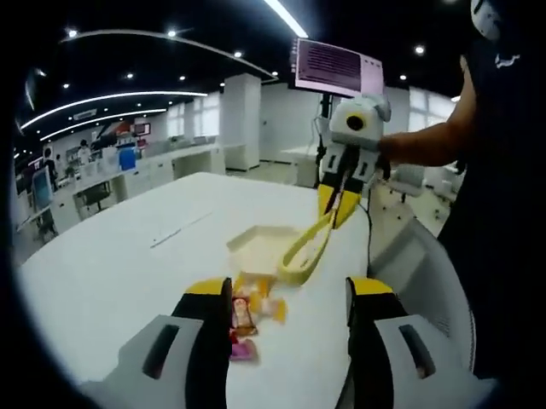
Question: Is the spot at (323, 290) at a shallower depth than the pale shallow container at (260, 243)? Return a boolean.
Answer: True

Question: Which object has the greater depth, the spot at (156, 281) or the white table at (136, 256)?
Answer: white table at (136, 256)

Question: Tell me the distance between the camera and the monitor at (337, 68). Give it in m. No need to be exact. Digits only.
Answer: 0.8

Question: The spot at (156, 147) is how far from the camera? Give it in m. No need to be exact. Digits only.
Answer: 3.0

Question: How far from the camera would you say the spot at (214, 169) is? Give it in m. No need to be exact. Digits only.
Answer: 3.1

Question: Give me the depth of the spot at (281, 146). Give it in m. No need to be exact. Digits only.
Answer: 4.8

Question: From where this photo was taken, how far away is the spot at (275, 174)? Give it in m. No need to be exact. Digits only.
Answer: 4.1

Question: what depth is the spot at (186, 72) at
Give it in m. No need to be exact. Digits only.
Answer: 3.2

